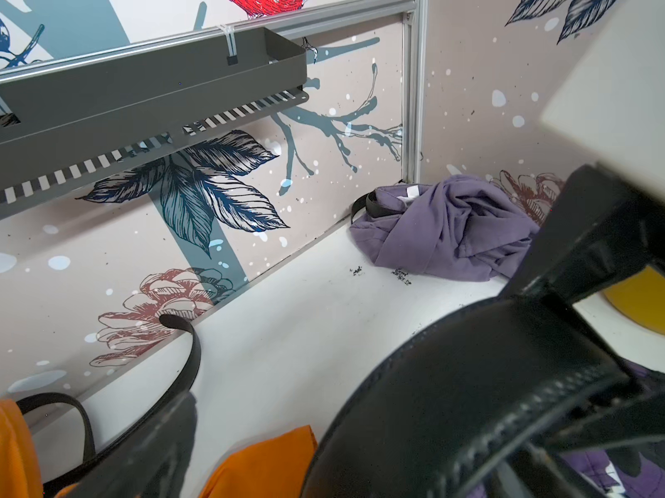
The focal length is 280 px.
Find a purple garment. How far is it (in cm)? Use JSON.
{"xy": [461, 235], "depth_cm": 55.6}
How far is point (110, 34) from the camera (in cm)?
37.5
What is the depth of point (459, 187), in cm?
57.3
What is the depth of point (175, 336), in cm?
56.1
